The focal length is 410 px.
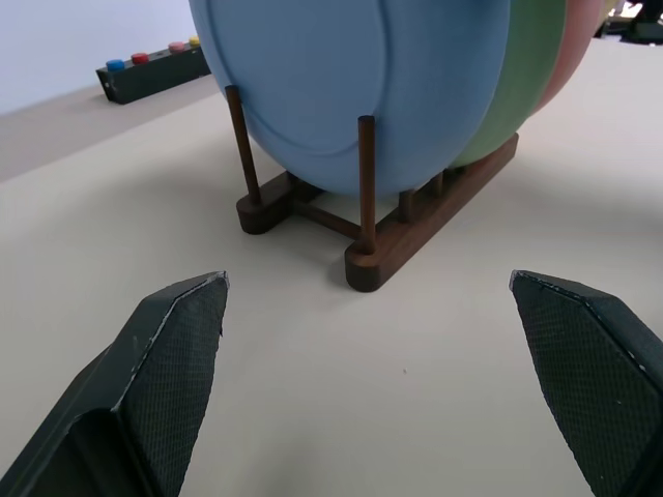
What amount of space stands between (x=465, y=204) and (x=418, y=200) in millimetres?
49

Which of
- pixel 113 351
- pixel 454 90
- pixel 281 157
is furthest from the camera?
pixel 281 157

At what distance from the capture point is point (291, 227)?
28.6 centimetres

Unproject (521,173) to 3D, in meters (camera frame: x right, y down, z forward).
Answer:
(0.151, -0.060, 0.323)

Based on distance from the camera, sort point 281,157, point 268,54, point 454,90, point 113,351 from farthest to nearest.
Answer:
point 281,157 > point 268,54 > point 454,90 > point 113,351

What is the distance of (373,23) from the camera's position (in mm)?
160

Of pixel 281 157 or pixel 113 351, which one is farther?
pixel 281 157

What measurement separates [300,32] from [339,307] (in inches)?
5.40

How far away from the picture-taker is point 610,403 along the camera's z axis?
0.066 m

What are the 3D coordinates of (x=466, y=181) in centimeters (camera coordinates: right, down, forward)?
(9.5, -4.7, 28.7)

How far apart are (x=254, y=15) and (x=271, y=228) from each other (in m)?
0.132

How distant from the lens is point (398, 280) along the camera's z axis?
23.9 cm

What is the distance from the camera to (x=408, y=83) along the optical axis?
0.552ft

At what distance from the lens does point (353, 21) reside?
165 millimetres

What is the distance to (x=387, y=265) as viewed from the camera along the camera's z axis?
0.232 meters

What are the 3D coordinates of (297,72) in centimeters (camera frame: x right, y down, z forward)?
(-1.6, -8.7, 20.2)

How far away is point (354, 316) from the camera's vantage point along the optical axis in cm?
21.9

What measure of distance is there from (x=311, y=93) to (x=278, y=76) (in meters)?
0.023

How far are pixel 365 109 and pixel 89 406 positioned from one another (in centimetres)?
16.5

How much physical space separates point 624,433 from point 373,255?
168 mm

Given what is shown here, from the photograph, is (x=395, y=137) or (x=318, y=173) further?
(x=318, y=173)

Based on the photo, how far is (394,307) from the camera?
22.2 centimetres

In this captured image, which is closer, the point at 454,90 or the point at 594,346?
the point at 594,346
